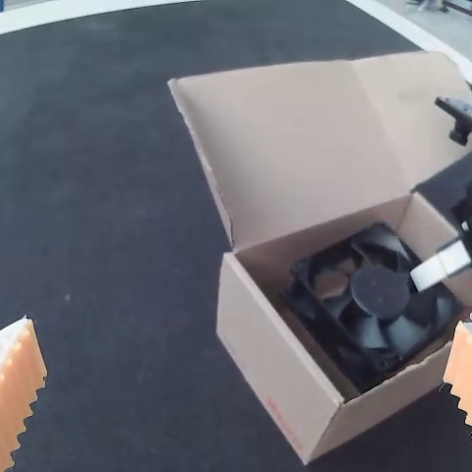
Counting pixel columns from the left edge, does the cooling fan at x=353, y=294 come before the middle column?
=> no
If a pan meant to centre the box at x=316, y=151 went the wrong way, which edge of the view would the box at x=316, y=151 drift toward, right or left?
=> right
